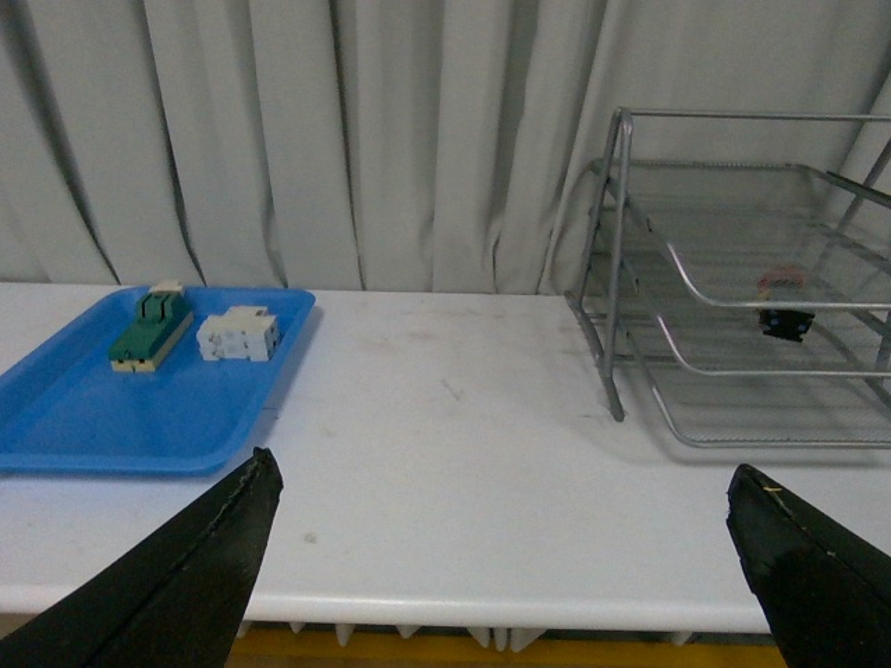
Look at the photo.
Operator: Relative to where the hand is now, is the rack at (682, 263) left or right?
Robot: I'd say right.
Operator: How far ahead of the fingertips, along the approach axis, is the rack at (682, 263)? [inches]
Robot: 12.4 in forward.
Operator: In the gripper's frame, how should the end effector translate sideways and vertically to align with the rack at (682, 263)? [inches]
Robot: It's 6.8 in right and 3.5 in down.
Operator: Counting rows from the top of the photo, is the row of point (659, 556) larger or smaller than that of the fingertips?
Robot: The row number is larger for point (659, 556).
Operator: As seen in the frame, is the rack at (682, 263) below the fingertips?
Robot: No.
